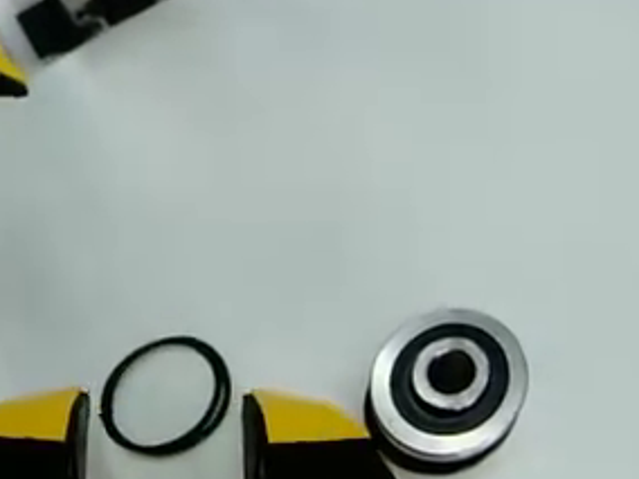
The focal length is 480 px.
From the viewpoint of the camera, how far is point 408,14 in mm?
310

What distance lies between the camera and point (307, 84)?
0.271 m

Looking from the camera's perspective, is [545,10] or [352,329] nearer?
[352,329]

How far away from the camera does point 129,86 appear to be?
336 mm

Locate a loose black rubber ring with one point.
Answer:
[165,399]

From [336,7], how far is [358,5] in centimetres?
2.0

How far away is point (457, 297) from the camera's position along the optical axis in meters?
0.155

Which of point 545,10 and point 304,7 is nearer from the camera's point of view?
point 545,10

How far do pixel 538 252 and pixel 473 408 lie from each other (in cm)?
7.1

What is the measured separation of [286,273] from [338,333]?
0.114ft

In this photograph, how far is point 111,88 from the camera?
1.126 ft

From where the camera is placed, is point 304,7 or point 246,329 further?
point 304,7

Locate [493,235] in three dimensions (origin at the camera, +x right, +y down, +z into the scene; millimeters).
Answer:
(65, 1, 169)

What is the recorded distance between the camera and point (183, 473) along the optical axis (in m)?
0.128

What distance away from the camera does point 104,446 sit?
0.136 m

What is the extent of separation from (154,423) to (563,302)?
0.451ft

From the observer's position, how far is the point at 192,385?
150 millimetres

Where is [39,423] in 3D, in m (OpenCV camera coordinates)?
(-0.054, 0.042, 0.082)
